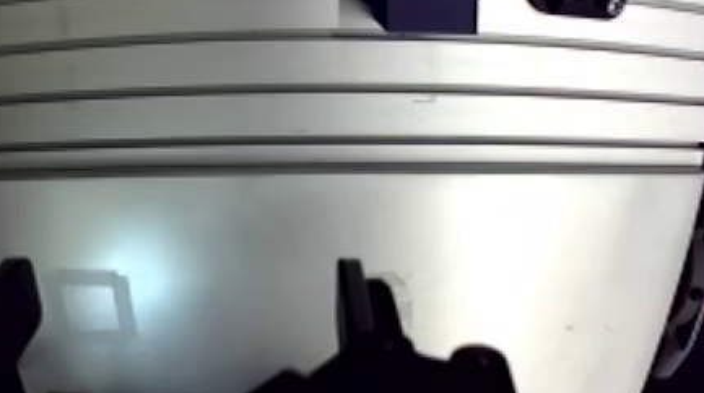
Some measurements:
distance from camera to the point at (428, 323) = 66.3 cm
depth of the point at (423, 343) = 67.3 cm
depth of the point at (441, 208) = 61.3 cm
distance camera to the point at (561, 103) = 58.9 cm
